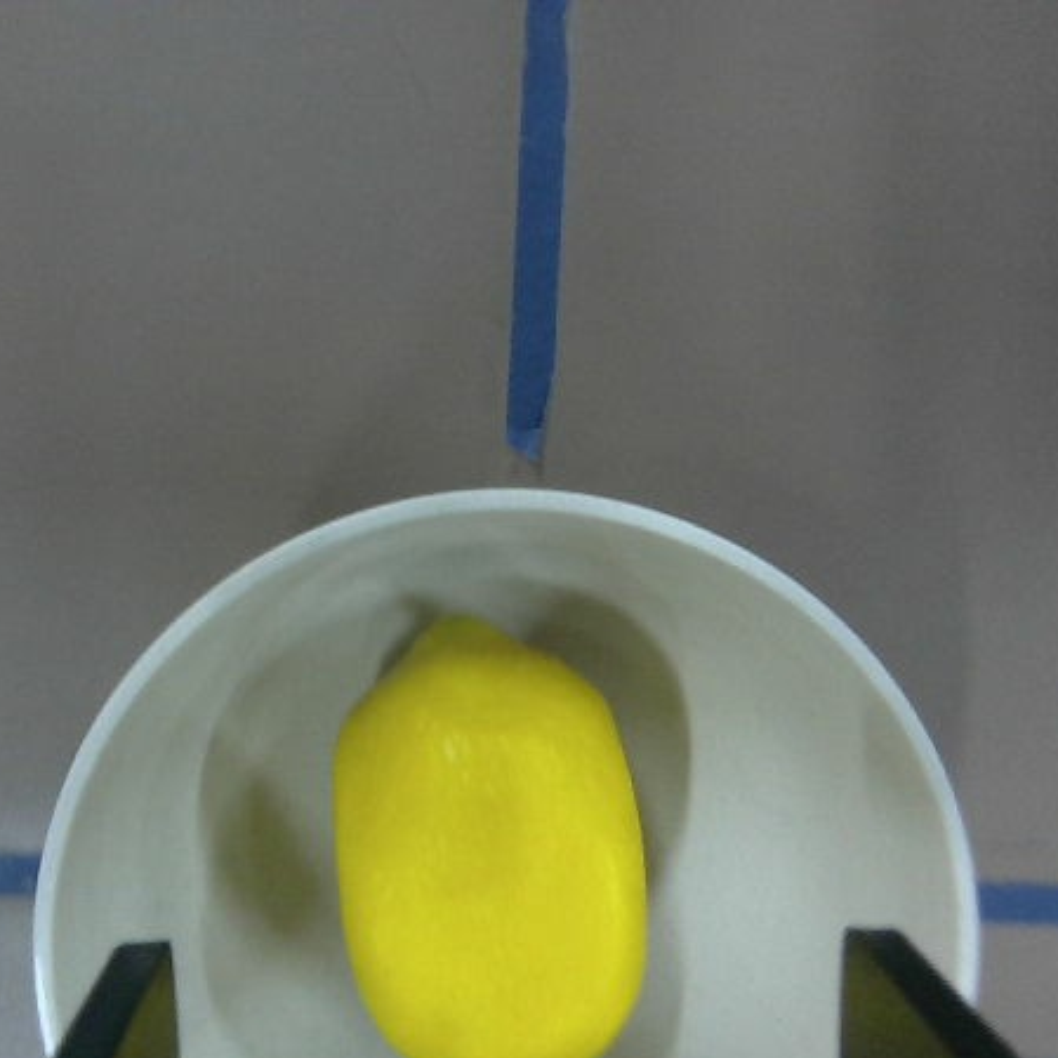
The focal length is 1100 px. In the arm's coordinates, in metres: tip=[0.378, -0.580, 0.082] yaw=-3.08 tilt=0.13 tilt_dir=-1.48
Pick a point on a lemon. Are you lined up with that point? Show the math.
Lemon: pixel (491, 858)
Where the gripper would land: (490, 907)
Error right in the image ≈ -0.001 m
Error up in the image ≈ 0.008 m
Image right, in the arm's axes = (cos(yaw), sin(yaw)) = (cos(-3.08), sin(-3.08)) = (-0.998, -0.062)
Image up, in the arm's axes = (-sin(yaw), cos(yaw)) = (0.062, -0.998)
Move = error right · image right + error up · image up = -0.001 · (-0.998, -0.062) + 0.008 · (0.062, -0.998) = (0.001, -0.008) m
New position = tip + move = (0.378, -0.580) + (0.001, -0.008) = (0.379, -0.588) m
Distance to move = √(0.001² + (-0.008)²) = 0.008 m
Lined up (within 0.02 m)? 0.008 < 0.02, so yes
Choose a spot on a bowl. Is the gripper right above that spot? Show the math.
Bowl: pixel (799, 814)
Where the gripper would land: (490, 907)
Error right in the image ≈ 0.059 m
Error up in the image ≈ 0.009 m
Image right, in the arm's axes = (cos(yaw), sin(yaw)) = (cos(-3.08), sin(-3.08)) = (-0.998, -0.062)
Image up, in the arm's axes = (-sin(yaw), cos(yaw)) = (0.062, -0.998)
Move = error right · image right + error up · image up = 0.059 · (-0.998, -0.062) + 0.009 · (0.062, -0.998) = (-0.058, -0.013) m
New position = tip + move = (0.378, -0.580) + (-0.058, -0.013) = (0.320, -0.593) m
Distance to move = √((-0.058)² + (-0.013)²) = 0.059 m
Lined up (within 0.02 m)? 0.059 ≥ 0.02, so no
